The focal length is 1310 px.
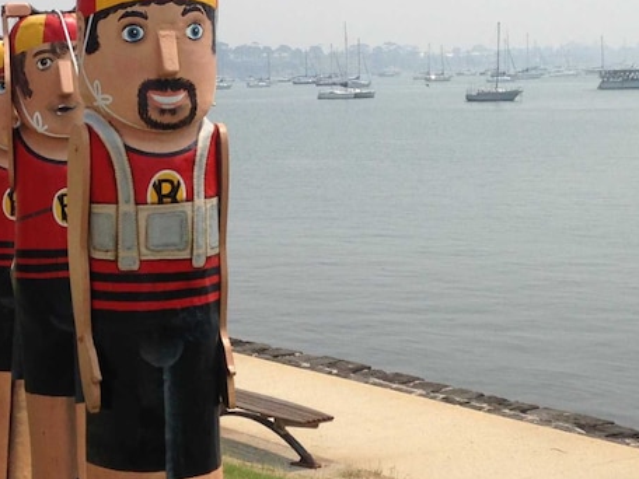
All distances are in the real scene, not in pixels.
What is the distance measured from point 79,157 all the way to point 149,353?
105 centimetres

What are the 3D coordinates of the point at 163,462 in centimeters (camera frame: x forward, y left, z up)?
(654, 78, -111)

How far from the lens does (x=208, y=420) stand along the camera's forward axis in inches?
263

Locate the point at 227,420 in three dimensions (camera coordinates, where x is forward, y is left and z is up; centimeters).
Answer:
(1665, 116, -228)

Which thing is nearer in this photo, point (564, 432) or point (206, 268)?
point (206, 268)

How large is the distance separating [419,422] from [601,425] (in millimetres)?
2676

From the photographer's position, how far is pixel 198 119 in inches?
264

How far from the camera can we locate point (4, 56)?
8.46 metres

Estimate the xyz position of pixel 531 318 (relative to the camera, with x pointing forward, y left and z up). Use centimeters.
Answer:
(2632, -418, -155)

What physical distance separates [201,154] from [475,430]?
422 inches

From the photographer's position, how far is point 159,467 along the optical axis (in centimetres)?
653

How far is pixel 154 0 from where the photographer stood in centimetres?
657

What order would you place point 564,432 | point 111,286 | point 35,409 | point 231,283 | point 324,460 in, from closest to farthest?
point 111,286
point 35,409
point 324,460
point 564,432
point 231,283

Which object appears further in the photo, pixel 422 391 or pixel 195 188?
pixel 422 391

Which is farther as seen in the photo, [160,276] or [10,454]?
[10,454]

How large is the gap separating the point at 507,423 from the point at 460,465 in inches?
104

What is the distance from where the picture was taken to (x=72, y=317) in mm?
7841

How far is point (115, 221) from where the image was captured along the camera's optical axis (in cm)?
652

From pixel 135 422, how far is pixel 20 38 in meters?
3.08

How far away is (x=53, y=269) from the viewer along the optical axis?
789 cm

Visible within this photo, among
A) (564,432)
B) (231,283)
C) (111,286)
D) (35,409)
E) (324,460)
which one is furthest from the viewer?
(231,283)

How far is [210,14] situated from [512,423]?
11613 millimetres

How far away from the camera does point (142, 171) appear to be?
6.55 metres
